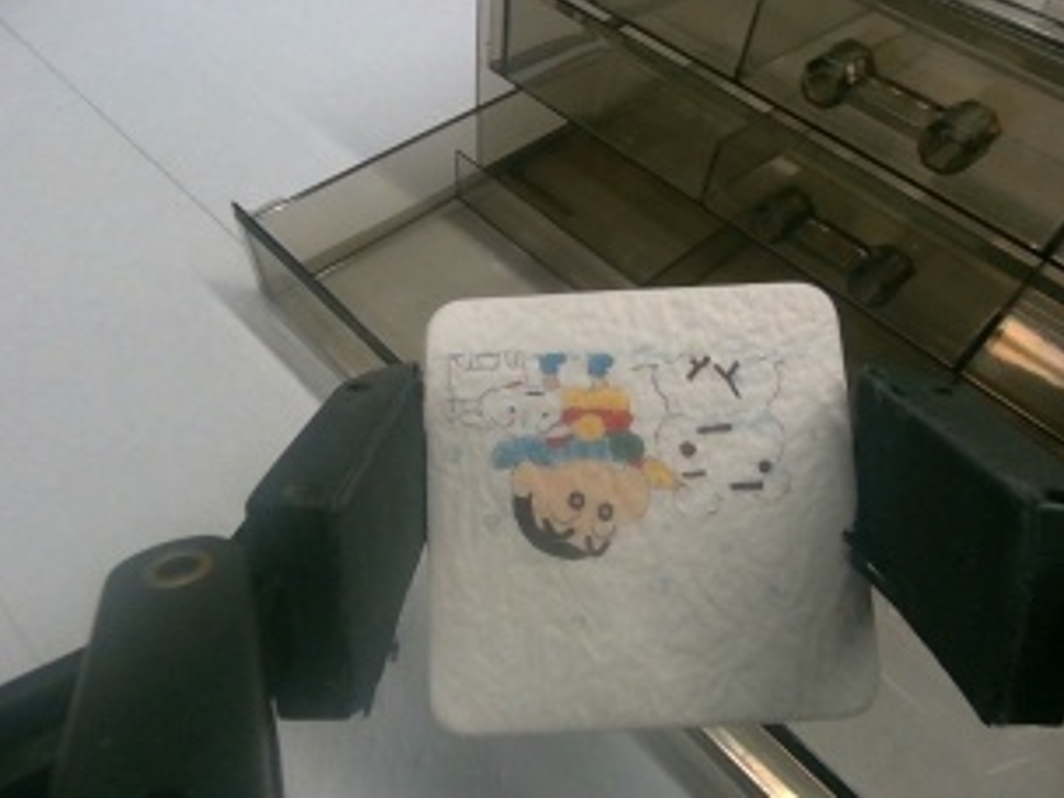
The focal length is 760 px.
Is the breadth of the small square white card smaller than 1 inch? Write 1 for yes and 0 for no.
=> 0
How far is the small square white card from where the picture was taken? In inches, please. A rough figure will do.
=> About 3 inches.
